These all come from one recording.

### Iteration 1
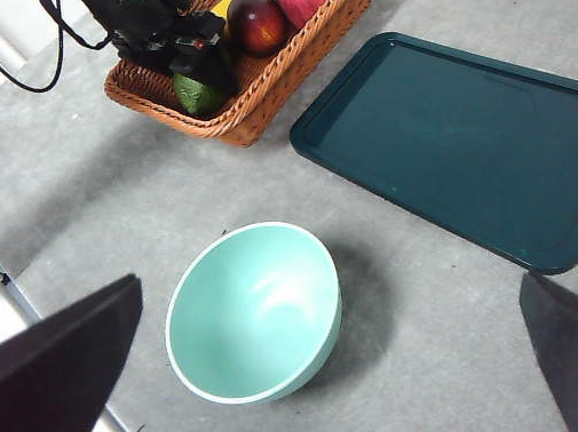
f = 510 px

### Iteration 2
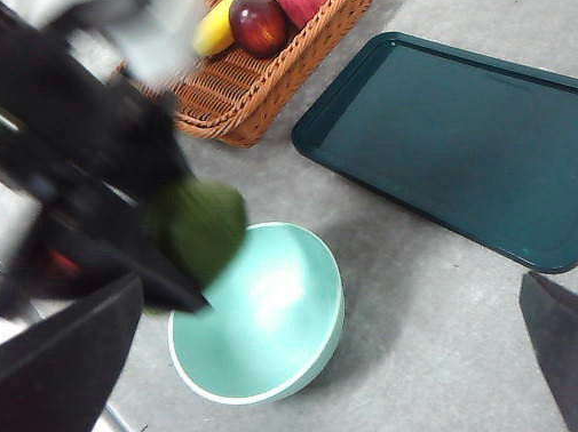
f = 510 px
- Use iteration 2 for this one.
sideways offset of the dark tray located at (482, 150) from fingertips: right by 0.12 metres

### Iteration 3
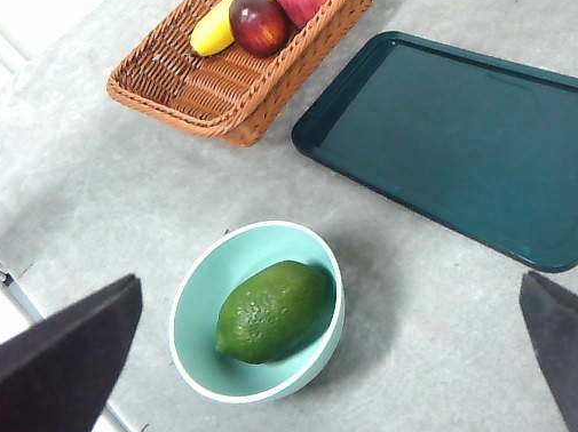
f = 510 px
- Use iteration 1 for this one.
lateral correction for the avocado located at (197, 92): left
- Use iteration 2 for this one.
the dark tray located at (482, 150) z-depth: 0.41 metres
